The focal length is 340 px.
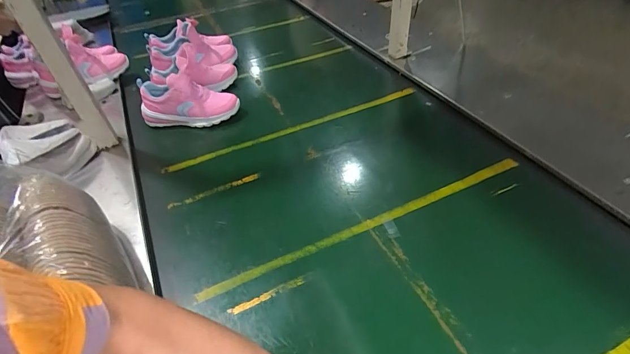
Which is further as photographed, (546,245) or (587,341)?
(546,245)

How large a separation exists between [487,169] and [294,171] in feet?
1.361

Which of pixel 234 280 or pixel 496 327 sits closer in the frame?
pixel 496 327

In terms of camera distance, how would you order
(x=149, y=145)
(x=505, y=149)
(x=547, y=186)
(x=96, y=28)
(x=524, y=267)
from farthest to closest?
(x=96, y=28) > (x=149, y=145) > (x=505, y=149) > (x=547, y=186) > (x=524, y=267)

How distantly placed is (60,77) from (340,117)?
1.984ft

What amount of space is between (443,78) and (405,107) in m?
0.305

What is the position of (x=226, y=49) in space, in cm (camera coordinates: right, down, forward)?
(-28.0, -40.3, 108.0)

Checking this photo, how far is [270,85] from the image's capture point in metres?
1.095

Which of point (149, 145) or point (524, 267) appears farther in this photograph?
point (149, 145)

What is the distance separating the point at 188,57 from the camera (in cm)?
91.9

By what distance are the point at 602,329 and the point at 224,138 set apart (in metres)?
0.842

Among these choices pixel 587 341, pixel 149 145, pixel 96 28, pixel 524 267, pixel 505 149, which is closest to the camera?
pixel 587 341

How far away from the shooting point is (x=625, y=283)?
1.756 ft

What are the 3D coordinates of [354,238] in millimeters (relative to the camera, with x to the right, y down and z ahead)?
(73, 114, 634)

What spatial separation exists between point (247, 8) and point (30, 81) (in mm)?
865

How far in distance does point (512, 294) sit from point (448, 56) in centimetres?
87.3

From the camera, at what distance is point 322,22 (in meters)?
1.277

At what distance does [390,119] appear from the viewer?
2.892 ft

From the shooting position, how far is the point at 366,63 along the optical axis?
1106 millimetres

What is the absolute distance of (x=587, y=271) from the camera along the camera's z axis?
56.0 cm

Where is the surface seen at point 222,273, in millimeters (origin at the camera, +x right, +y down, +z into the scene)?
(-161, 167, 593)

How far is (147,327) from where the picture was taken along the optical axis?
0.237 metres

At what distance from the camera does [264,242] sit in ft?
2.067
